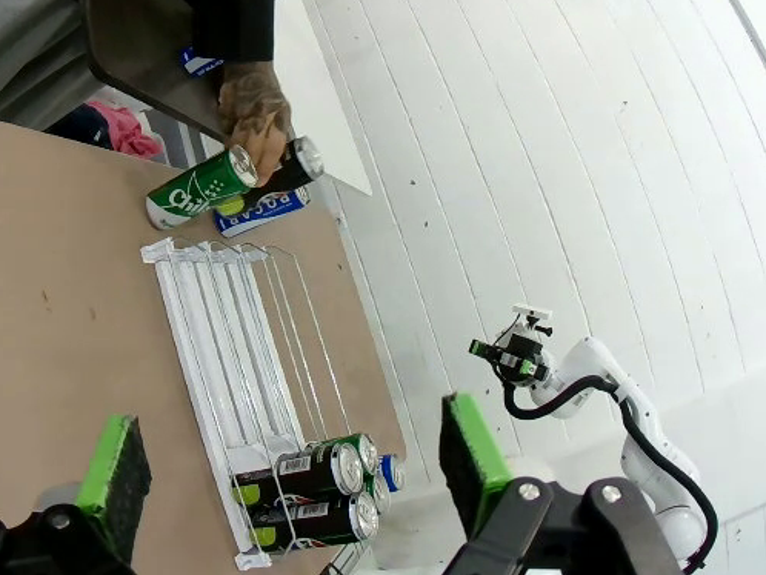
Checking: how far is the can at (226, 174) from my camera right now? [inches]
22.9 in
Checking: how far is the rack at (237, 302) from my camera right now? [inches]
28.8 in
